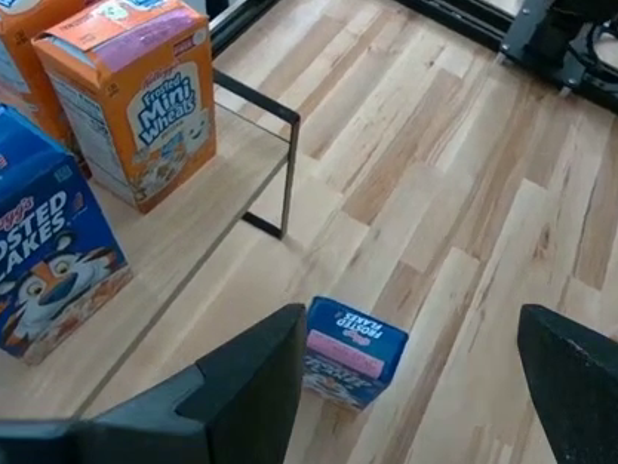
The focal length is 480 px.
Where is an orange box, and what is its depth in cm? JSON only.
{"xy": [126, 54], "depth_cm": 22.3}
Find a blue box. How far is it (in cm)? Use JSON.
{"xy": [353, 343], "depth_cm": 32.8}
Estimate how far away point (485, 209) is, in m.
0.569
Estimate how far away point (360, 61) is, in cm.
64.7
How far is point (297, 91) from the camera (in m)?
0.596
